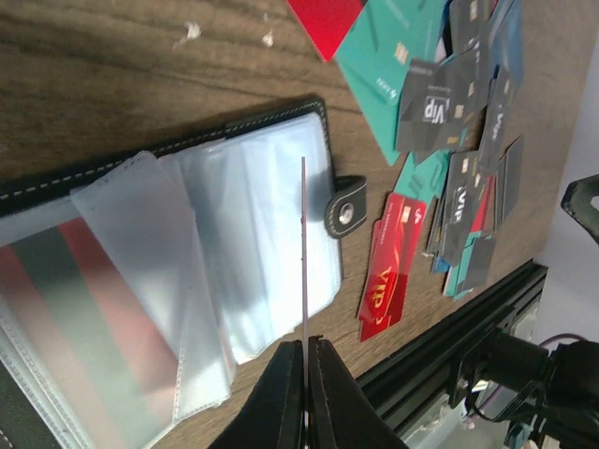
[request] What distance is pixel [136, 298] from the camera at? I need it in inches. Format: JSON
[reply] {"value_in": 4.6}
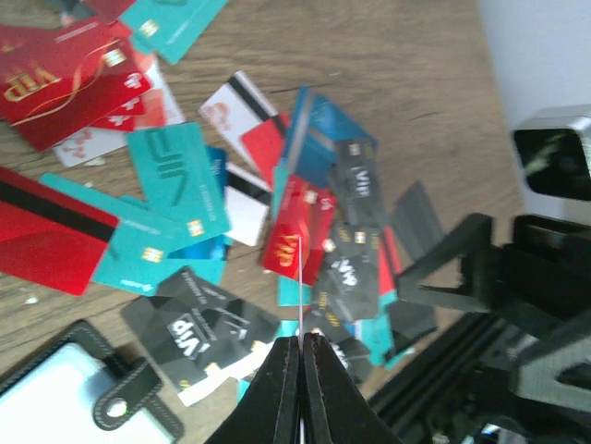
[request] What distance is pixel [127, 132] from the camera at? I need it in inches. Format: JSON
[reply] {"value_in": 9.5}
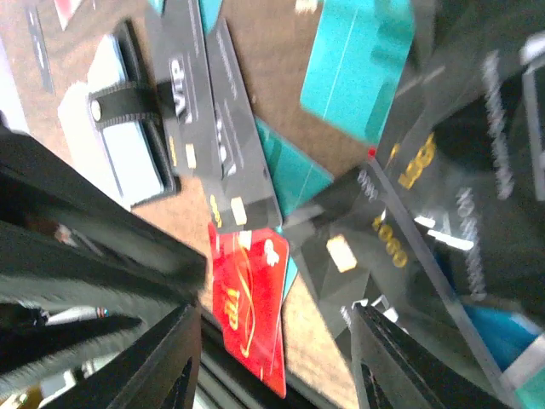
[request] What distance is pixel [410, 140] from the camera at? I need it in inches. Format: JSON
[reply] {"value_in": 3.3}
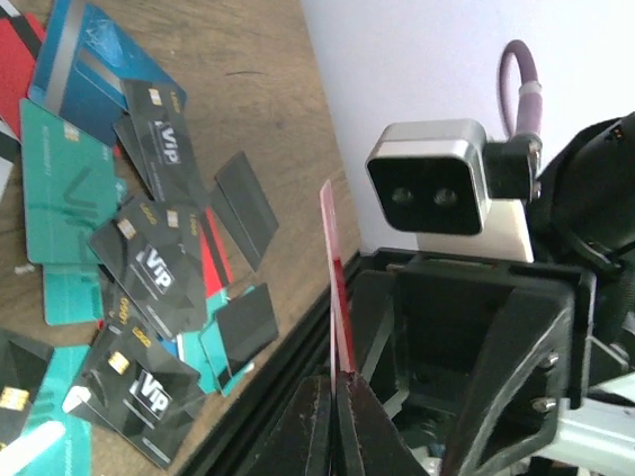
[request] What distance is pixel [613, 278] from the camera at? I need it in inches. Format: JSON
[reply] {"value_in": 9.2}
